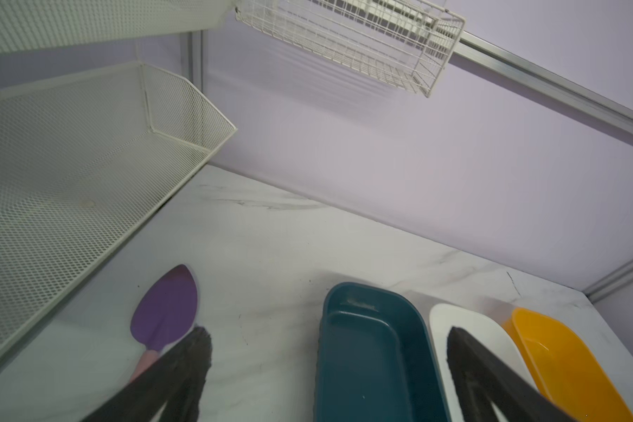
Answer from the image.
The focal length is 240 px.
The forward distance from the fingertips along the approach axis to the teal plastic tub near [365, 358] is 16 centimeters.
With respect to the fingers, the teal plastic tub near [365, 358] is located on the right.
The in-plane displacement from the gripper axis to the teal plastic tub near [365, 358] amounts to 5 centimeters to the right and 26 centimeters down.
